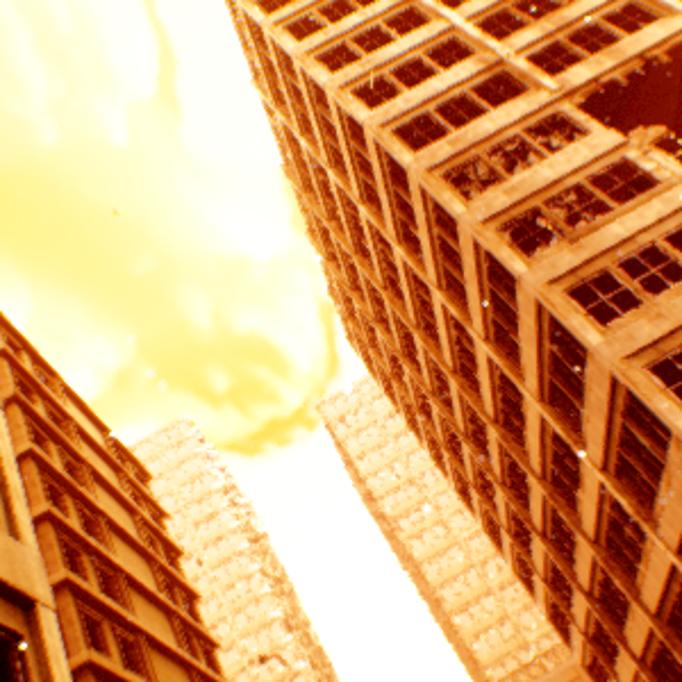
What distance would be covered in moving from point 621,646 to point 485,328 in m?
13.5

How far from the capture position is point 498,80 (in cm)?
2630

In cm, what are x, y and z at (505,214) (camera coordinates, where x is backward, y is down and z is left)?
(-2096, -333, -458)

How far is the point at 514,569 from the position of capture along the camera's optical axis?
128 feet

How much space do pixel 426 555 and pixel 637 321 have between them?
2298 inches

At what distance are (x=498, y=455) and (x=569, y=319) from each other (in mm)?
13139

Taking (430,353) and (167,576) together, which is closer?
(430,353)

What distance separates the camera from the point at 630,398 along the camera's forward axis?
1896 centimetres

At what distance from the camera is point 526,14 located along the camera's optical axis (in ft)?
89.0

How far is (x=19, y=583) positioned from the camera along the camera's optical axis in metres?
6.54

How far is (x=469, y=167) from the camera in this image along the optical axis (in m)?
23.9

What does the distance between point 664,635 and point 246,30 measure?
29.4m

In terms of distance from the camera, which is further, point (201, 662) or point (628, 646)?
point (201, 662)

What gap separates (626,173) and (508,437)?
10.4 metres

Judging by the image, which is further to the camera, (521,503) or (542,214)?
(521,503)

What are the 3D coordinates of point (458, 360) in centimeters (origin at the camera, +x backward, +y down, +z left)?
(-2901, 95, -464)

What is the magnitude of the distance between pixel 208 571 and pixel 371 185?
5870 cm

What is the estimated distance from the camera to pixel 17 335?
33.9m

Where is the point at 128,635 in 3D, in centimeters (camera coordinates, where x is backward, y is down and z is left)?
(-2520, 1080, 775)

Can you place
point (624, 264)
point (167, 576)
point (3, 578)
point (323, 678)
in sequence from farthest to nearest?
1. point (323, 678)
2. point (167, 576)
3. point (624, 264)
4. point (3, 578)

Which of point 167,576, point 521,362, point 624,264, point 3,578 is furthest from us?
point 167,576

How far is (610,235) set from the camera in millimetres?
19357

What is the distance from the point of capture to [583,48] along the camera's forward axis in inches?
1067
